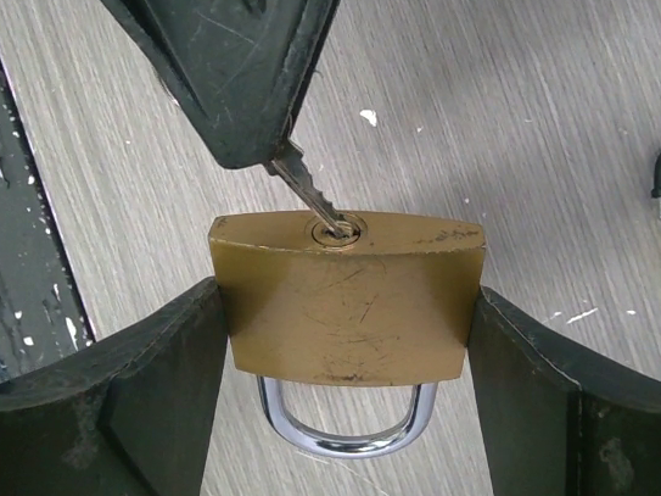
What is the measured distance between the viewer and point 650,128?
0.257 meters

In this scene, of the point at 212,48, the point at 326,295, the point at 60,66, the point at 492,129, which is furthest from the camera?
the point at 60,66

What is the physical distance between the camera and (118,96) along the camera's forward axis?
0.982 feet

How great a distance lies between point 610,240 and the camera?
0.265 meters

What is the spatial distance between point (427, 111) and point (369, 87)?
1.33 inches

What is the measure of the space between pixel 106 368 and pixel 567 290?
0.245m

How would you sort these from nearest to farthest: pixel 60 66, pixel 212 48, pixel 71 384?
1. pixel 71 384
2. pixel 212 48
3. pixel 60 66

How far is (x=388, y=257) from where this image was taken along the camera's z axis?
122 mm

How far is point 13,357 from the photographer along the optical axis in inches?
12.76

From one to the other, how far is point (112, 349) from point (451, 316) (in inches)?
3.14

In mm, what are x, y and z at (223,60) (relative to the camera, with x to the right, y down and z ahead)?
(-20, -36, 100)

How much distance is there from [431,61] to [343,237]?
18.1cm

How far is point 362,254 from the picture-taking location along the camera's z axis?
12.1cm

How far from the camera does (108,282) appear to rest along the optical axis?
0.311 m

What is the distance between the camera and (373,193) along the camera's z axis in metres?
0.282

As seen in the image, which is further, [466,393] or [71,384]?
[466,393]

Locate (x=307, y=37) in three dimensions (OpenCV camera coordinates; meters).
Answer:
(-0.004, -0.038, 0.095)

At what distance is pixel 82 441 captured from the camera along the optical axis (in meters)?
0.070

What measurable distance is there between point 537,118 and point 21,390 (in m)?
0.257

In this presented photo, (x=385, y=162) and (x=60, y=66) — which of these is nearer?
(x=385, y=162)

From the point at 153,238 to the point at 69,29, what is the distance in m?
0.126

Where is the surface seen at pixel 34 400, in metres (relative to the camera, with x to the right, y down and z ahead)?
(-0.037, 0.019, 0.069)

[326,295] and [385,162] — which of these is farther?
[385,162]
